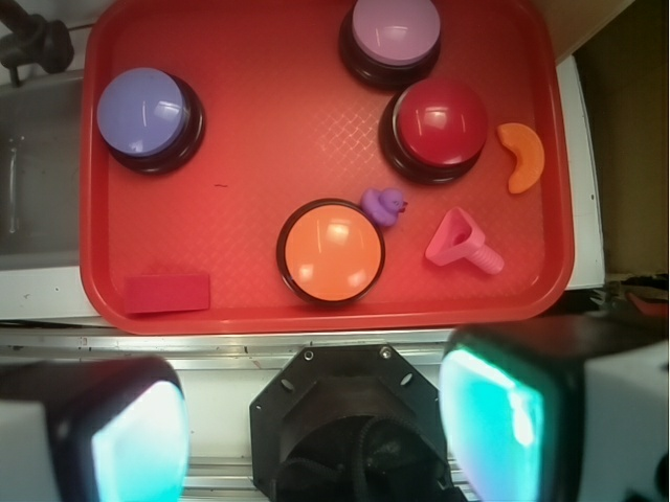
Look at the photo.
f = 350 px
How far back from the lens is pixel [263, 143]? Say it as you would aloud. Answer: Twenty-nine centimetres
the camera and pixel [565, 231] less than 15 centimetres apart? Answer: No
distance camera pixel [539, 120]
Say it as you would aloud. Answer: Twenty-nine centimetres
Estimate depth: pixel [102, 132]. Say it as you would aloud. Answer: Twenty-six centimetres
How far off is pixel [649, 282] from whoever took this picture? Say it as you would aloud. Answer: Twenty-eight centimetres
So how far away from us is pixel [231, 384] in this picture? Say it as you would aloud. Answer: Twenty-nine centimetres
